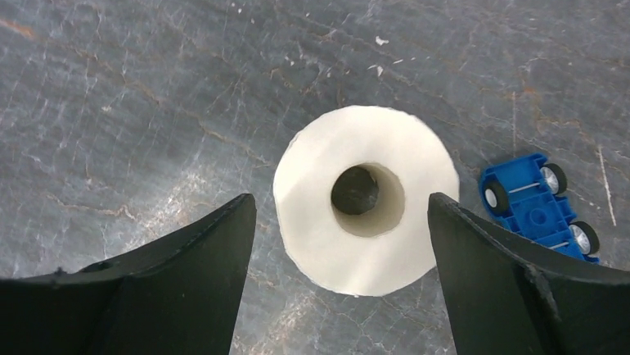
What is the current distance between the fingertips and the blue toy car?
Answer:
about 7.5 inches
In the left-right direction, how far is the bare white roll at pixel [362, 254] from the fingers?
Answer:
0.4 inches right
